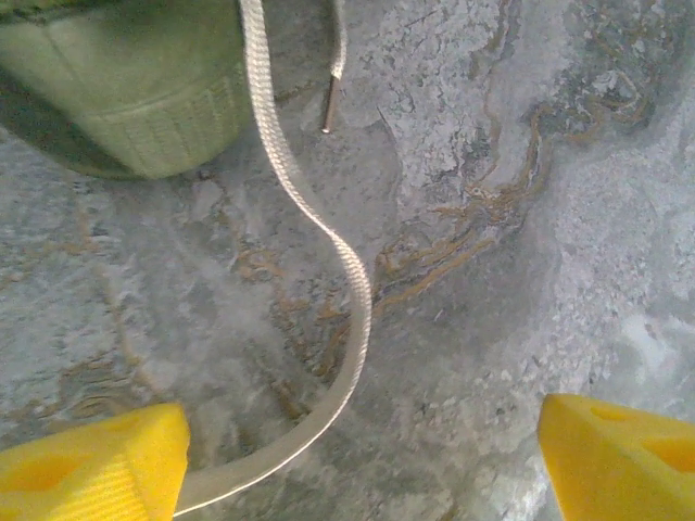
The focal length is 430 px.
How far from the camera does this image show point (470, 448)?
0.117 meters

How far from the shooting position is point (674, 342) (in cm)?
13.2

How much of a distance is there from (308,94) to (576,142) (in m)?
0.091

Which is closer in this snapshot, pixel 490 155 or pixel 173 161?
pixel 173 161

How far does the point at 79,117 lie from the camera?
0.082m

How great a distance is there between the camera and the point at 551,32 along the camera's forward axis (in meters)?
0.153

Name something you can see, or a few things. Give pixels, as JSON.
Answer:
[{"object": "lace", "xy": [361, 315]}]

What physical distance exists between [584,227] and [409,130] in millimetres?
65

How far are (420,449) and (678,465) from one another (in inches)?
2.36

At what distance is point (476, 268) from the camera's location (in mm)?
129

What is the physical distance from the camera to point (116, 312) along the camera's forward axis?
11.3 cm

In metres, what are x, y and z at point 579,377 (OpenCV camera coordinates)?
(0.067, 0.035, 0.126)

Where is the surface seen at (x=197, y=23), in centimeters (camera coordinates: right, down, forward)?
(-2.9, -4.4, 7.8)

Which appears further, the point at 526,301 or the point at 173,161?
the point at 526,301

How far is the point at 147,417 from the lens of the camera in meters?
0.082

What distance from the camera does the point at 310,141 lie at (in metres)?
0.131

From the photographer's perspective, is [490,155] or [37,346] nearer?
[37,346]

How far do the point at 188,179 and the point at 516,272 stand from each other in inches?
4.02
